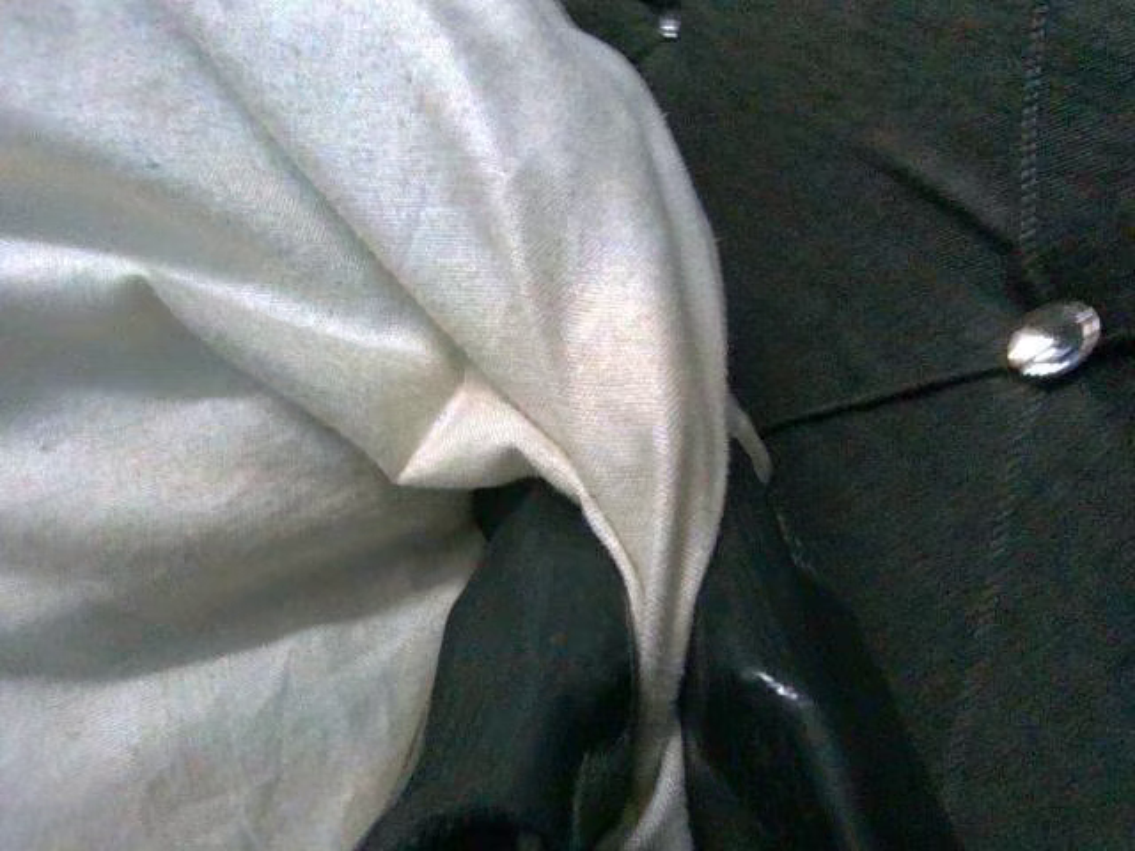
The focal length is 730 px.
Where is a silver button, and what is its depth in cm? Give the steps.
Pixel: (1056, 337)
Edges: (1036, 309), (1068, 372)
Span in pixels = √((1068 − 1036)² + (372 − 309)²) = 71 px
Actual span ≈ 1.9 cm
Depth = focal length × actual span / span in pixels = 730 × 1.9 / 71 = 19.5 cm
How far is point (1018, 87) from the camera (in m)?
0.200
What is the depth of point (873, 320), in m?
0.239
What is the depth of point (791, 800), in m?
0.056
